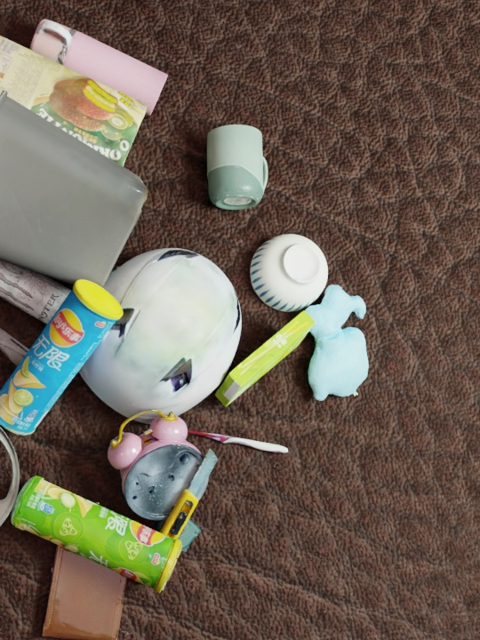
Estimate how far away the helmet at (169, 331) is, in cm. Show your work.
Edge pixels: (165, 247), (164, 412)
Physical size across the line of sight: about 22.4 cm
Size in pixels = sqrt((165 - 164)^2 + (412 - 247)^2) = 165 px
Focal length: about 820 px
Depth = focal length * physical size / size in pixels = 820 * 22.4 / 165 = 111.3 cm
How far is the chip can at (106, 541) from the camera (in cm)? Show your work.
Edge pixels: (18, 498), (174, 568)
Physical size across the line of sight: about 22.2 cm
Size in pixels = sqrt((174 - 18)^2 + (568 - 498)^2) = 171 px
Depth = focal length * physical size / size in pixels = 820 * 22.2 / 171 = 106.5 cm
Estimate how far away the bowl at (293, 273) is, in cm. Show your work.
Edge pixels: (249, 271), (328, 271)
Physical size across the line of sight: about 11.7 cm
Size in pixels = 328 - 249 = 79 px
Depth = focal length * physical size / size in pixels = 820 * 11.7 / 79 = 121.4 cm
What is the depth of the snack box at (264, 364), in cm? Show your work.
Edge pixels: (217, 398), (312, 318)
Physical size across the line of sight: about 17.6 cm
Size in pixels = sqrt((312 - 217)^2 + (398 - 318)^2) = 124 px
Depth = focal length * physical size / size in pixels = 820 * 17.6 / 124 = 116.4 cm
